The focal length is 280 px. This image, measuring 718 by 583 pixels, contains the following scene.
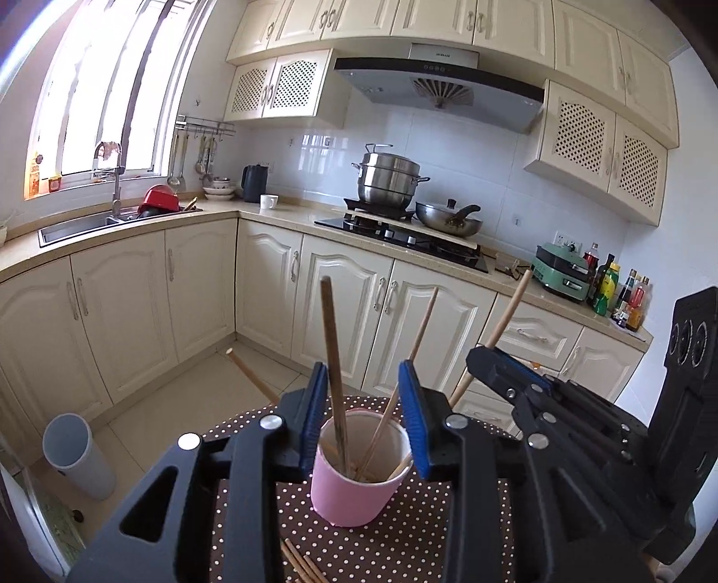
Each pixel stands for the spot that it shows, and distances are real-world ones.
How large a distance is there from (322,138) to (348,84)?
0.406 metres

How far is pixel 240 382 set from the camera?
1236 mm

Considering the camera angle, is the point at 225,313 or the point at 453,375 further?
the point at 225,313

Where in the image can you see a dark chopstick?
(334, 359)

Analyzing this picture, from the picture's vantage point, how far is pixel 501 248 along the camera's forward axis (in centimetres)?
137.7

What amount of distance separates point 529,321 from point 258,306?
1.264m

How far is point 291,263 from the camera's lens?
1.208 m

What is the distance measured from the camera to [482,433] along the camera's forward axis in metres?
0.073

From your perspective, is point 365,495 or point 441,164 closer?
point 365,495

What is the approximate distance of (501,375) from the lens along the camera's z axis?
12.8 cm

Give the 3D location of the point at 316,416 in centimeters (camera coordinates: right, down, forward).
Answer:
(-1.6, 4.0, 9.0)

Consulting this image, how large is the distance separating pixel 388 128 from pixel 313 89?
497 mm

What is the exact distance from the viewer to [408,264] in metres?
1.012

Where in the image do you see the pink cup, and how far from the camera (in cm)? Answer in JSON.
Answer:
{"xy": [359, 467], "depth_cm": 21.0}

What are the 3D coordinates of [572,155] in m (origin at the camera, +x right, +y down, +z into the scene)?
(0.933, -0.642, 0.822)

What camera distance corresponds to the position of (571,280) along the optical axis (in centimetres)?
88.7

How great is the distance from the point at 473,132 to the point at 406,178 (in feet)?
1.849

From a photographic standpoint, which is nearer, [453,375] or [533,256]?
[453,375]

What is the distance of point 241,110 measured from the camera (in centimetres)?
134.0
